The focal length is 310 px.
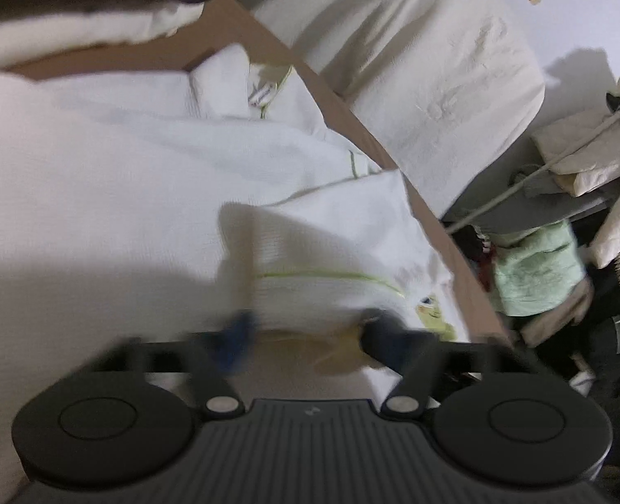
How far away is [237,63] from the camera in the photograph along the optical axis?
0.285m

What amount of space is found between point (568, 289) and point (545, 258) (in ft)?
0.932

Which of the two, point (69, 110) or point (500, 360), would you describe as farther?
point (69, 110)

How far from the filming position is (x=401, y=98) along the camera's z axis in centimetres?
69.8

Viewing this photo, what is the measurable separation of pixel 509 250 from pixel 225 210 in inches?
55.22

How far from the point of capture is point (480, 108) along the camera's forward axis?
2.413 ft

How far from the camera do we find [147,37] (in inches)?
8.80

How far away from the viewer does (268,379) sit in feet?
0.550

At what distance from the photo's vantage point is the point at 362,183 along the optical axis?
380 millimetres

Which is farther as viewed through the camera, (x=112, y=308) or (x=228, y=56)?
(x=228, y=56)

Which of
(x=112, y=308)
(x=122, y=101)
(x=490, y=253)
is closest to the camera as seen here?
(x=112, y=308)

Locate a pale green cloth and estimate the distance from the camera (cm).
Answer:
(536, 269), 117.3 cm

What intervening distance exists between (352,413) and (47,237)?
0.470ft

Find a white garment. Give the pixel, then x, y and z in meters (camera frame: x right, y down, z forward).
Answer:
(122,175), at (-0.108, -0.044, 0.151)

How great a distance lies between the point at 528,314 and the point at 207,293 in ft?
5.379

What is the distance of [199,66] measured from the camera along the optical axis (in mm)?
250

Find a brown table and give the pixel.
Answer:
(343, 111)

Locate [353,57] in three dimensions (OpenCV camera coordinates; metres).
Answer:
(0.106, -0.481, 0.649)

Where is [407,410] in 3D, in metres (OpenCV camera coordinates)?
(0.022, 0.036, 0.062)

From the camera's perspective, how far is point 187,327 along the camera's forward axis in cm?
14.4
